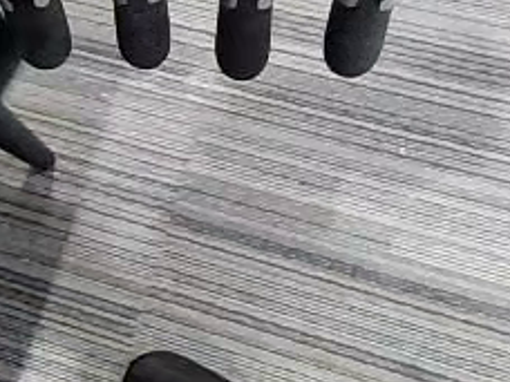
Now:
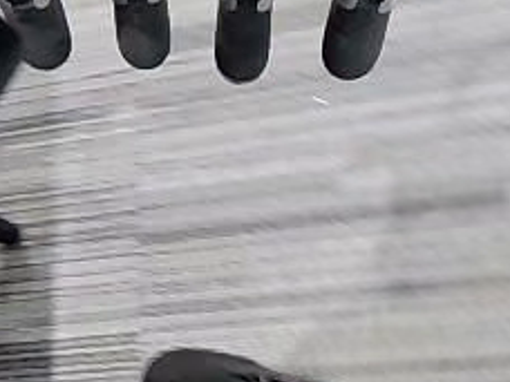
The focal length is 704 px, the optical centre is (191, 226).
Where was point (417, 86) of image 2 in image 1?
[503, 177]
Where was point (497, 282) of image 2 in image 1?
out of view
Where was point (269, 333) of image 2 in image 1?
[267, 362]
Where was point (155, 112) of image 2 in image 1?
[233, 93]
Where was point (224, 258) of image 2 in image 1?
[250, 271]
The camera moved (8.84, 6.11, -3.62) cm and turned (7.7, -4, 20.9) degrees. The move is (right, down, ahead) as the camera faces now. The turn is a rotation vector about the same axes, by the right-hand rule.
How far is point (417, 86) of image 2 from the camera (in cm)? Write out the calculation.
Same point in image 1: (503, 177)
Lens distortion: small
With the camera's turn undone = (503, 177) rotated by (-7.7, 4, -20.9) degrees = (537, 150)
Shift in x = 537 - 417 = 120 px
Pixels from centre = 537 - 191 = 346 px
Depth = (focal length * move right - pixels from centre * move ahead) / shift = (704 * 8.84 - 346 * (-3.62)) / 120 = (6223.36 - (-1252.52)) / 120 = 7475.88 / 120 = 62.3 cm
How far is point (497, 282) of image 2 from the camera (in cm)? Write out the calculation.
Same point in image 1: out of view, so can't triangulate
Depth: about 57.1 cm
